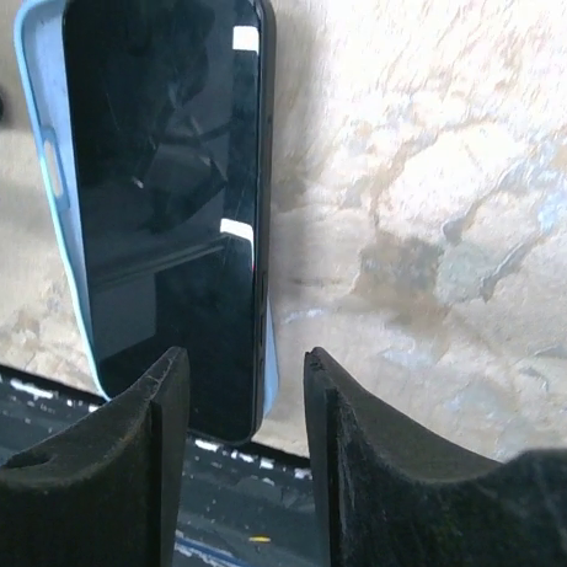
Q1. In the approach direction, what's the distance between the fingertips and the phone case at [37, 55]?
(A) 96 millimeters (B) 59 millimeters
A1. (A)

Q2. Is the phone case positioned to the left or right of the gripper in this frame?
(A) left (B) right
A2. (A)

